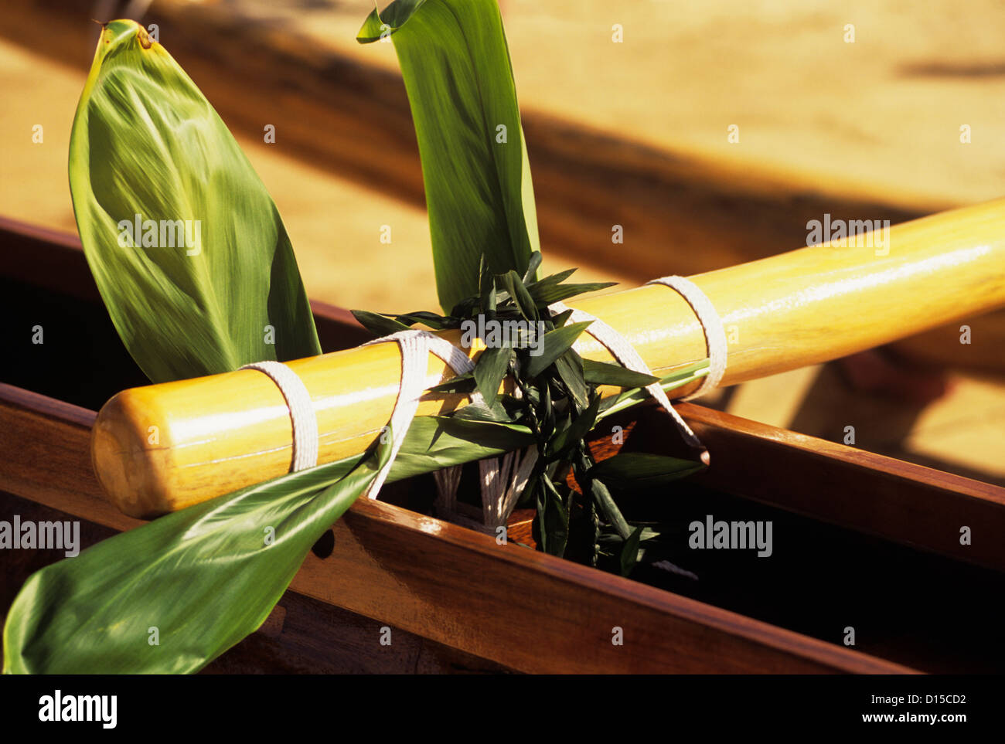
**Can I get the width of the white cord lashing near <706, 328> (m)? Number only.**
0.017

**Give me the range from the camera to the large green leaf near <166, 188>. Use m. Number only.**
1.145

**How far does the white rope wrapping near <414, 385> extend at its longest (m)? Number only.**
0.122

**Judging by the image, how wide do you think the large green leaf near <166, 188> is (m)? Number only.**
0.141

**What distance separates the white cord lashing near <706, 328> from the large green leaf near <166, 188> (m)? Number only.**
0.424

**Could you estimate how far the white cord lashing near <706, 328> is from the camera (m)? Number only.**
1.216

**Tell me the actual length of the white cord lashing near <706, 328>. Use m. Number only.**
0.088

